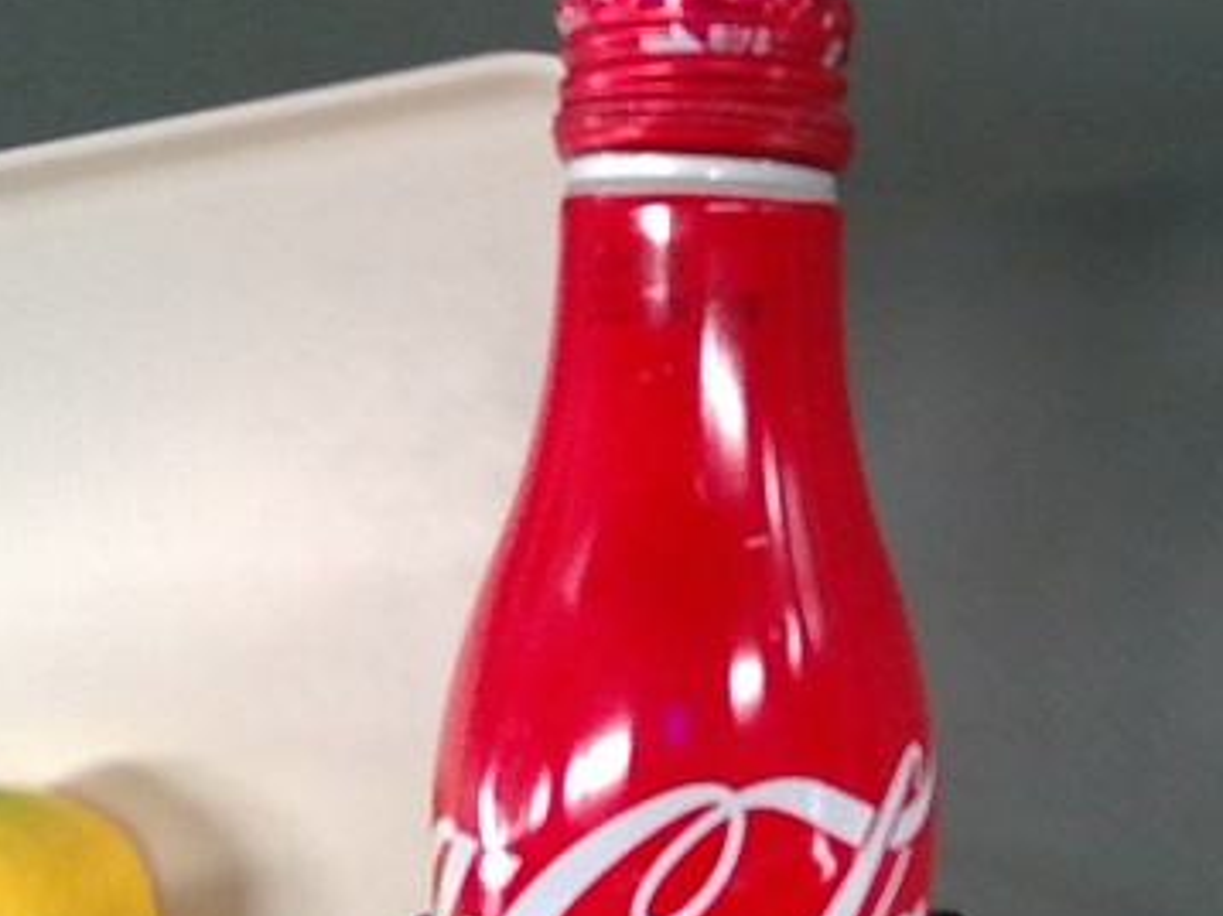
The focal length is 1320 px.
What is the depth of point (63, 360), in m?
0.253
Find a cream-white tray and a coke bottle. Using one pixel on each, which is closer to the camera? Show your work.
Cream-white tray: at (90, 459), depth ≈ 25.4 cm
Coke bottle: at (688, 763), depth ≈ 10.6 cm
Depths: 10.6 < 25.4
Closer: coke bottle
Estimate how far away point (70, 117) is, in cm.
24.8
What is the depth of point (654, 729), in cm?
10.7
